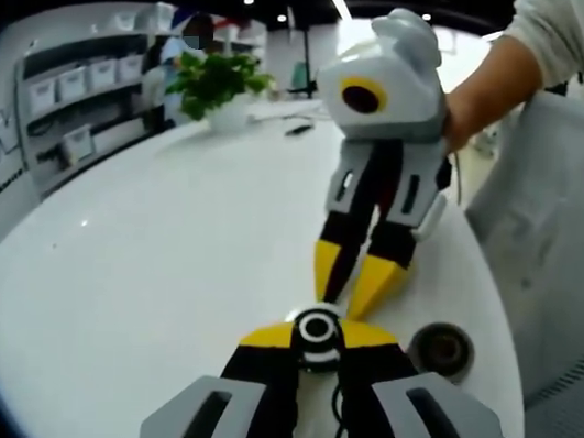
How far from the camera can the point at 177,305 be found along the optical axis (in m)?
0.160

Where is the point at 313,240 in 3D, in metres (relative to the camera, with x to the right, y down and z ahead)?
(0.020, 0.020, 0.217)

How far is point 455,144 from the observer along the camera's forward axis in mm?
163

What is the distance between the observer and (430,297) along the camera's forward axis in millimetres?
144

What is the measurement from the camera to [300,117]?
86.3 centimetres

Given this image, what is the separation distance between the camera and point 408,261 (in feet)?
0.407

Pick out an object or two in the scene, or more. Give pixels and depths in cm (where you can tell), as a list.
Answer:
- small metal wheel [318, 329]: 12.4 cm
- potted plant [217, 81]: 60.8 cm
- grey mesh chair [582, 274]

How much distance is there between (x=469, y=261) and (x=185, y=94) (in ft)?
2.640

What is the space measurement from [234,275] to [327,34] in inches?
216.60

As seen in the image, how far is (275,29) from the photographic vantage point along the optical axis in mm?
3861

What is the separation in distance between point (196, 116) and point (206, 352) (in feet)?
2.383

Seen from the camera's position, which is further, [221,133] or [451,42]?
[451,42]

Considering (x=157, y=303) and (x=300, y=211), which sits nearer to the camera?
(x=157, y=303)

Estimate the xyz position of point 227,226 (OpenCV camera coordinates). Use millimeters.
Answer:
(-71, 8, 250)

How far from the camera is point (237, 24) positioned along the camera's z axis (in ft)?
9.657

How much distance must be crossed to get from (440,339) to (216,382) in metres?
0.114

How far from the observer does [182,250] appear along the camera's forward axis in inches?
8.64

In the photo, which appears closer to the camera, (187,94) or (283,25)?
(187,94)
